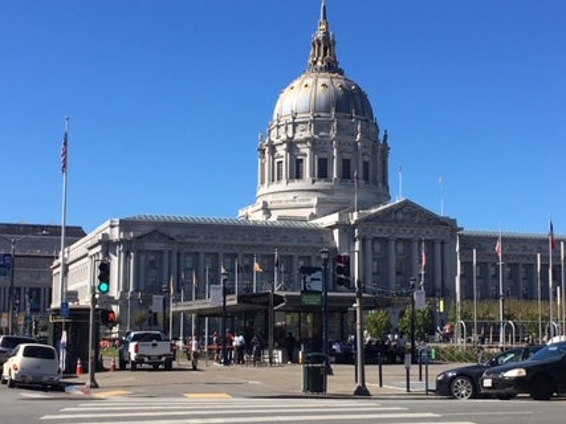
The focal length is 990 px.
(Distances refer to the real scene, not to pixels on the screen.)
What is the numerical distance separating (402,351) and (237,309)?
1029cm

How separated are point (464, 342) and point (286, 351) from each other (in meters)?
23.8

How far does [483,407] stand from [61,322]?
27.4m

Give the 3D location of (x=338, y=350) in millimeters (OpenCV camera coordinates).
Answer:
(3070, 7638, 54674)

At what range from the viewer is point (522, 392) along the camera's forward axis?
80.6 feet

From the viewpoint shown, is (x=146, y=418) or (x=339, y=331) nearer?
(x=146, y=418)

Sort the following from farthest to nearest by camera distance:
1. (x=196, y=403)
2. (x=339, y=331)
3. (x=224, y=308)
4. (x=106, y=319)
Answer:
1. (x=339, y=331)
2. (x=224, y=308)
3. (x=106, y=319)
4. (x=196, y=403)

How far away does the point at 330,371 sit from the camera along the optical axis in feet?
133

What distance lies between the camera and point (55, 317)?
1836 inches

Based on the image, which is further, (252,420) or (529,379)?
(529,379)

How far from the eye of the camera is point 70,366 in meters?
43.1

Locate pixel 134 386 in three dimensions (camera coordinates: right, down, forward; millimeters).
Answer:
(-4956, 5826, 33392)

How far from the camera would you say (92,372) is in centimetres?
3269

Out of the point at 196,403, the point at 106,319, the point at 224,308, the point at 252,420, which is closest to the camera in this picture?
the point at 252,420

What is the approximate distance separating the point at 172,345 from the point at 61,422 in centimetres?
3212

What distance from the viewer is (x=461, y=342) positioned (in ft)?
260

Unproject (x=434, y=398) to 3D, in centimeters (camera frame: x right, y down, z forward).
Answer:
(411, 507, 2688)

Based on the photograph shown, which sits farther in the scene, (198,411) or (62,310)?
(62,310)

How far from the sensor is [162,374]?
137 feet

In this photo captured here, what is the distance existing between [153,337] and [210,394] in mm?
18542

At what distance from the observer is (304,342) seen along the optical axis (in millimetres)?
58962

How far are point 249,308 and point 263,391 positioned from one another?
90.4 ft

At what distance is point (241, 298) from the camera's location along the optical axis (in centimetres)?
5283
